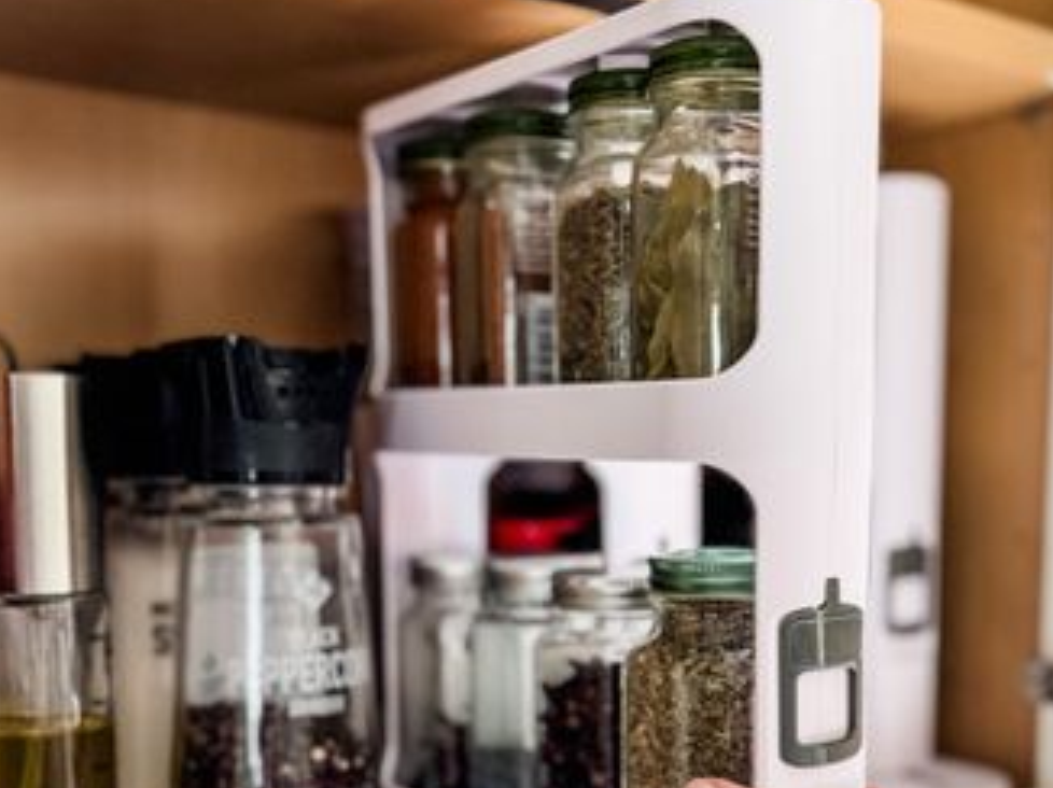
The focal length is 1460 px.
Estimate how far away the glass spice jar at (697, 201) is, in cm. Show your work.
Opposite edges: (699, 29), (693, 379)
Real size ~ 13.7 cm
Size in pixels = sqrt((699 - 693)**2 + (379 - 29)**2) = 350 px
Distance = focal length * real size / size in pixels = 1460 * 13.7 / 350 = 57.1 cm
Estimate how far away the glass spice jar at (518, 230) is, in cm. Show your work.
Opposite edges: (516, 107), (502, 385)
Real size ~ 13.7 cm
Size in pixels = sqrt((516 - 502)**2 + (385 - 107)**2) = 278 px
Distance = focal length * real size / size in pixels = 1460 * 13.7 / 278 = 71.9 cm
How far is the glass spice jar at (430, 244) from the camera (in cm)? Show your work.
Opposite edges: (430, 132), (419, 388)
Real size ~ 13.5 cm
Size in pixels = sqrt((430 - 419)**2 + (388 - 132)**2) = 256 px
Distance = focal length * real size / size in pixels = 1460 * 13.5 / 256 = 77.0 cm
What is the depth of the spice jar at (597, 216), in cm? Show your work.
Opposite edges: (613, 57), (587, 382)
Real size ~ 14.2 cm
Size in pixels = sqrt((613 - 587)**2 + (382 - 57)**2) = 326 px
Distance = focal length * real size / size in pixels = 1460 * 14.2 / 326 = 63.6 cm
